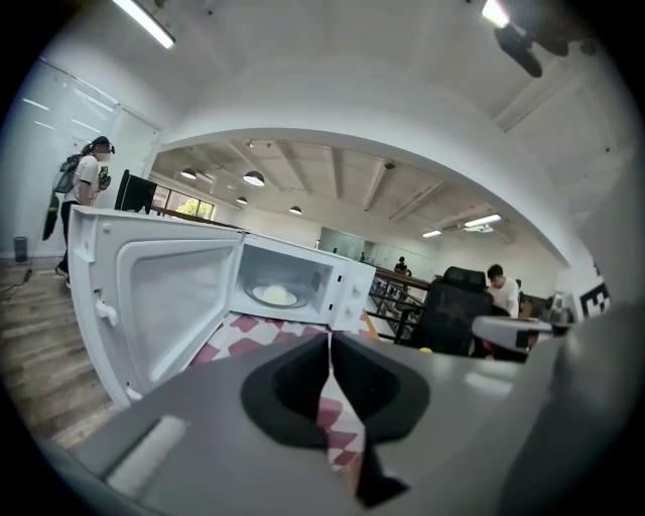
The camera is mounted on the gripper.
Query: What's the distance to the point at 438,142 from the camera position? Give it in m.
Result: 1.18 m.
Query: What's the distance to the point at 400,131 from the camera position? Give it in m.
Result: 1.21 m.
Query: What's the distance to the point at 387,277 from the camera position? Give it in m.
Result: 1.05 m.
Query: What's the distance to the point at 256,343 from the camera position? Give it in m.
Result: 0.34 m.
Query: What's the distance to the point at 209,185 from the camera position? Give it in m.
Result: 3.99 m.
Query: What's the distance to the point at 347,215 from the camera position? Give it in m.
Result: 5.16 m.
